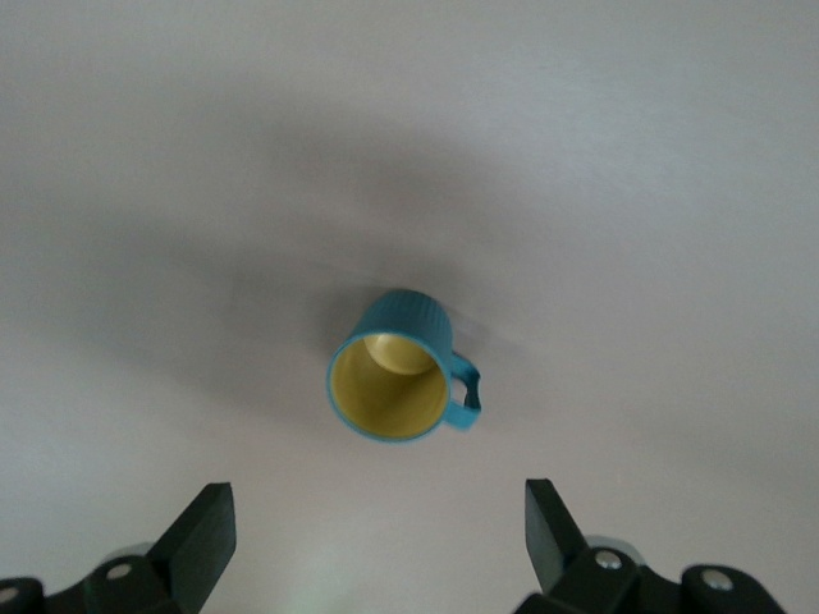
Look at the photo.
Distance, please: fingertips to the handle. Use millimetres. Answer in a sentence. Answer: It's 176 mm.
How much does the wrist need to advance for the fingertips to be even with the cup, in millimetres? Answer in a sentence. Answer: It's 243 mm.
